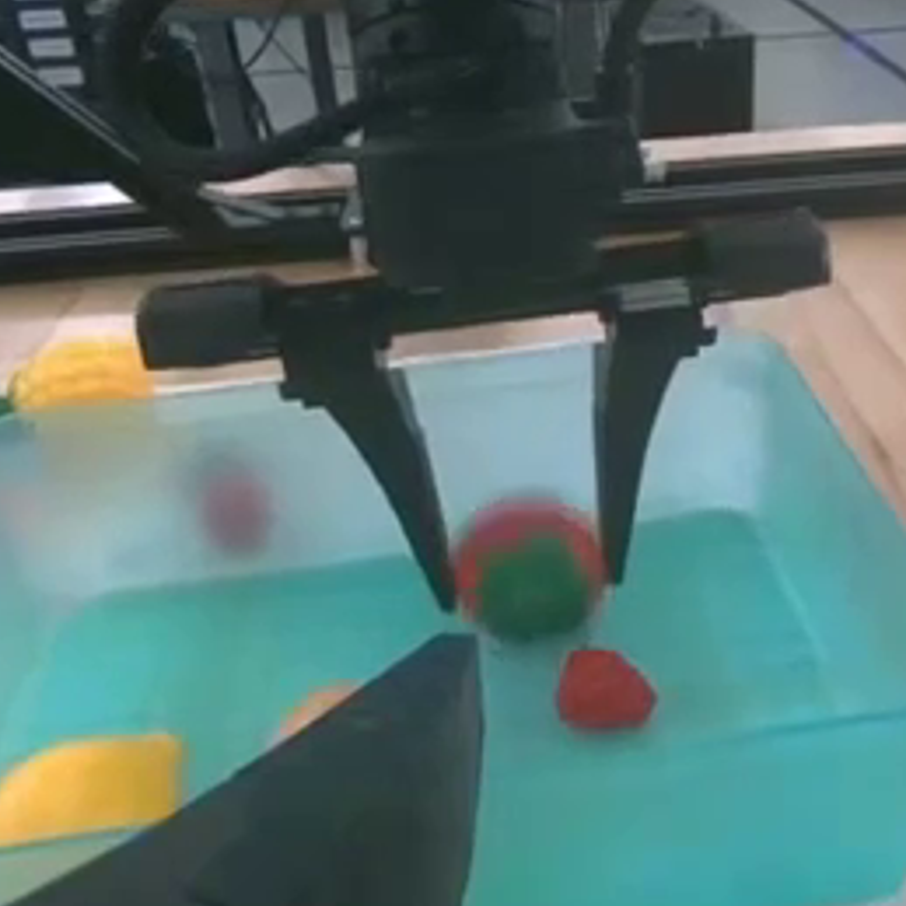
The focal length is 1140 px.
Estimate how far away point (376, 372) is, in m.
0.303
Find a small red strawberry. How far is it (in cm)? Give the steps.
Location: (603, 697)
Edge pixels: (557, 689), (652, 689)
Apparent size = 652 - 557 = 95 px
Actual size ≈ 2.6 cm
Distance from the camera = focal length · actual size / apparent size = 1140 · 2.6 / 95 = 31.2 cm
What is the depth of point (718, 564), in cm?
38.3
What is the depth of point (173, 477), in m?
0.374
